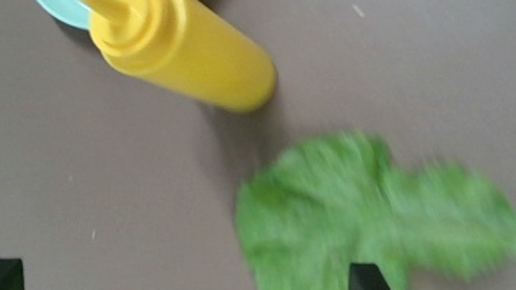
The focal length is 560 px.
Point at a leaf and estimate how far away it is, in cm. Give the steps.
Location: (333, 206)
Edges: (253, 271), (486, 180)
Apparent size = √((486 − 253)² + (271 − 180)²) = 250 px
Physical size ≈ 14.7 cm
Depth = focal length × physical size ÷ apparent size = 560 × 14.7 ÷ 250 = 32.9 cm
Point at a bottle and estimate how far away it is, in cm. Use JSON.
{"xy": [156, 35], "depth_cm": 23.7}
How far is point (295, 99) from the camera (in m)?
0.361
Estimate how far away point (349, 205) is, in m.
0.322
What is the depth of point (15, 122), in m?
0.446
